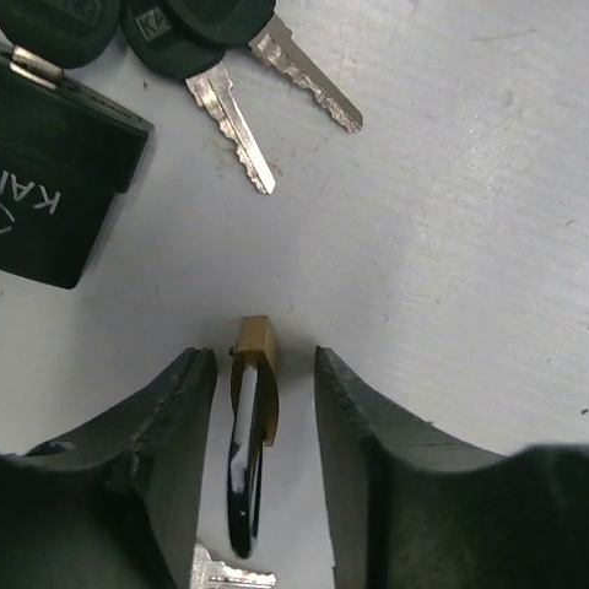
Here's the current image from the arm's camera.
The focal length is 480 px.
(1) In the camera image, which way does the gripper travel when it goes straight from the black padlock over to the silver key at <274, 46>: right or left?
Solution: right
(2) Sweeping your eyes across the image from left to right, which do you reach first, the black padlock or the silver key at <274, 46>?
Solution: the black padlock
